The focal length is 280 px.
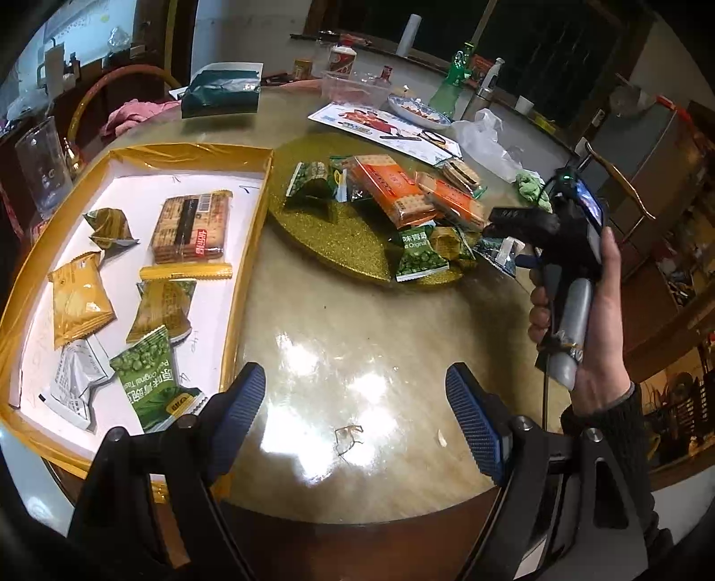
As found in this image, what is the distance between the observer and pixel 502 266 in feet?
1.00

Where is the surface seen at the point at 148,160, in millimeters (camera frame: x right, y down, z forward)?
(-243, -160, 225)

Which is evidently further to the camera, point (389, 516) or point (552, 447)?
point (389, 516)

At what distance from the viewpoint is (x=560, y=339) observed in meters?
0.17

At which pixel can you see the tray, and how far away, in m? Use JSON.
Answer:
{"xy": [250, 250], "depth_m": 0.187}

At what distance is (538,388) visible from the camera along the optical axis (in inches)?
10.45

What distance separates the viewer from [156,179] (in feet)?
0.78

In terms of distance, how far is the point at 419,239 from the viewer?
24.6 cm

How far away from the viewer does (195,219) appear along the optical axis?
0.662 feet

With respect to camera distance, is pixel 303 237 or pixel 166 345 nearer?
pixel 166 345

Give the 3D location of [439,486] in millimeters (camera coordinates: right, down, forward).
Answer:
(71, 161, 185)

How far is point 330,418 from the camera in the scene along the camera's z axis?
0.20 meters

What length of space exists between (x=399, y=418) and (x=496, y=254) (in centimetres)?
23.5

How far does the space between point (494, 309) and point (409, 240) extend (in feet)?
0.51

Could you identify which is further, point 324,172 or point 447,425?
point 324,172

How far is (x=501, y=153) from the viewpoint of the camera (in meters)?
0.46

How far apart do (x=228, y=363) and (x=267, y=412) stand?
0.07 metres

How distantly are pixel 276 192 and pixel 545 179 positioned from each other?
1.82 metres
